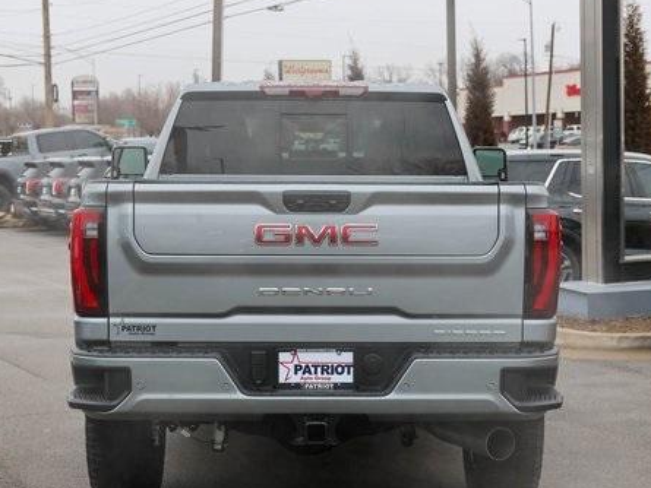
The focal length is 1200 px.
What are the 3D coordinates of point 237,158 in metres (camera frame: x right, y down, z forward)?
(-0.48, -0.47, 6.65)

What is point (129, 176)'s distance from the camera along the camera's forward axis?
7093mm

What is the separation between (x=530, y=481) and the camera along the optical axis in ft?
18.9

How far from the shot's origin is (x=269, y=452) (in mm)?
7123

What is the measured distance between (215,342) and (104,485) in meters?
1.15

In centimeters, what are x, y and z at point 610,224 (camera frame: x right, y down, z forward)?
(281, -19, 1188)

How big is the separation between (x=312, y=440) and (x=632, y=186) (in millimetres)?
9482

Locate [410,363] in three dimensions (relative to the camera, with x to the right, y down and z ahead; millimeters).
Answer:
(357, 501, 5058)

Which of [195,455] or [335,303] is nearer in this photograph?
[335,303]

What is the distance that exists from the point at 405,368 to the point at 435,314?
0.85 ft

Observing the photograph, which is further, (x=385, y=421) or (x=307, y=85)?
(x=307, y=85)

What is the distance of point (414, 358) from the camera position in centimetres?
505

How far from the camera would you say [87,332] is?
5096 mm

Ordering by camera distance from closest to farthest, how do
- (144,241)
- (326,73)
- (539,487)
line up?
(144,241)
(539,487)
(326,73)

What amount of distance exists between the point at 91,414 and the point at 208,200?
108 cm

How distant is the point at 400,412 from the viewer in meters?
5.07

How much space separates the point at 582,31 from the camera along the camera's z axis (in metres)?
12.0

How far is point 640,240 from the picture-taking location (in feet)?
44.2

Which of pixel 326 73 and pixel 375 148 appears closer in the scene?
pixel 375 148

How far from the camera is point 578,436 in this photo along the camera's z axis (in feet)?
24.6

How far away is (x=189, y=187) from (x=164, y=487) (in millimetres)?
1984

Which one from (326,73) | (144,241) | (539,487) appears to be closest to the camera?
(144,241)

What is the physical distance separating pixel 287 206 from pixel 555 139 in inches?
2430
